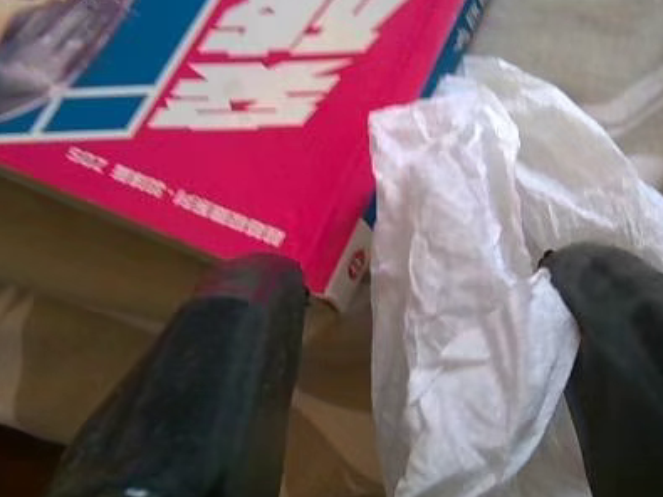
1. the depth at the comic book at x=210, y=51? Reply in plain English.
Somewhere near 0.149 m.
2. how far away is the crumpled white plastic scrap at x=477, y=370 from the camera in this shot
Reply in plain English.
About 0.088 m from the camera.
3. Distance, point x=232, y=51 to the comic book at x=210, y=51? Reply in plain English.
Estimated: 0.005 m.
4. Work out how far the crumpled white plastic scrap at x=477, y=370 is from point x=329, y=470. Reply in plain English.
~0.077 m
5. depth check: point x=232, y=51 vs point x=487, y=371, which is farther
Reply in plain English.
Point x=232, y=51 is deeper.
6. What's the distance from my viewpoint to point x=22, y=195? Reply in plain English.
Roughly 0.162 m.
7. Report the depth value at point x=329, y=470. Reply in plain English.
The camera is 0.153 m from point x=329, y=470.
